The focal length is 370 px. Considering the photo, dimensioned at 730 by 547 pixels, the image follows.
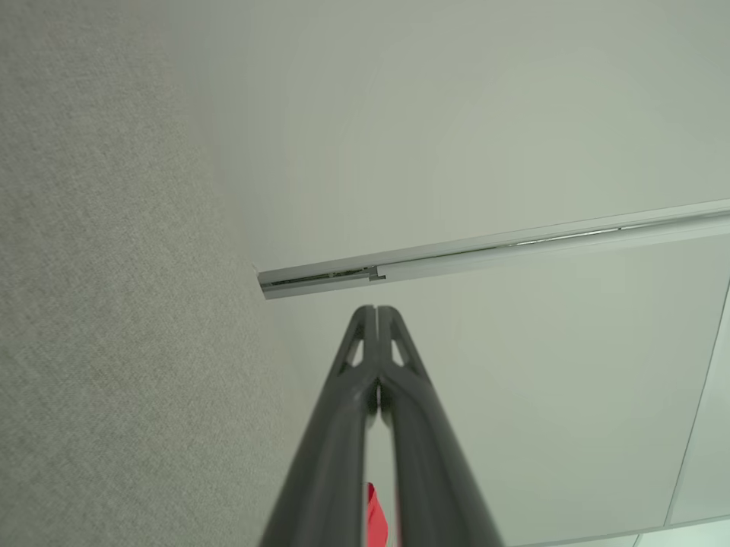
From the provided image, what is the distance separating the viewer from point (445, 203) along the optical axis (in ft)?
2.38

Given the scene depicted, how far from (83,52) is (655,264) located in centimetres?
95.3

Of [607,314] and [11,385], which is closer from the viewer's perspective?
[11,385]

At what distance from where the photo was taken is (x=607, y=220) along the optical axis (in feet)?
2.37

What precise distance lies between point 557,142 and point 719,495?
132.7 cm

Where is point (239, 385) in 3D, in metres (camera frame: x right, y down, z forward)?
(-0.110, 0.098, 0.328)

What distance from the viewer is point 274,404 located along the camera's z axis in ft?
1.33

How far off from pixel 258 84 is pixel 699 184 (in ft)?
2.79

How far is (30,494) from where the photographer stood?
0.14 metres

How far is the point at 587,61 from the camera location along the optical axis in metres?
0.61

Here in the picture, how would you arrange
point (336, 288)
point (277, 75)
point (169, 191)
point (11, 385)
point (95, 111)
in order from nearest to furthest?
point (11, 385), point (95, 111), point (169, 191), point (277, 75), point (336, 288)

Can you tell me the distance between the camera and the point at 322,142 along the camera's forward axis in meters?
0.68

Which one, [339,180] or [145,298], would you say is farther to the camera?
[339,180]

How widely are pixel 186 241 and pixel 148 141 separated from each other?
0.246ft

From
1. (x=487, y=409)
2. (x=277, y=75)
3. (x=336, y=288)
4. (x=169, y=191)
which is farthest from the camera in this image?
(x=487, y=409)

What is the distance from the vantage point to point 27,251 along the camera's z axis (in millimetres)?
165

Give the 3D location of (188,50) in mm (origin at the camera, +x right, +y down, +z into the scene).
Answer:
(-282, -359, 616)

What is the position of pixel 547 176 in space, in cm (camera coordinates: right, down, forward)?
(34.5, -18.5, 69.6)

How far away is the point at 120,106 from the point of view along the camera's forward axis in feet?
0.82

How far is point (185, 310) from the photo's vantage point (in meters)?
0.27

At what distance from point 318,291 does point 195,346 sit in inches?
20.73

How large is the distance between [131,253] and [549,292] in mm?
783

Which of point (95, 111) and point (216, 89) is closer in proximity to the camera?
point (95, 111)
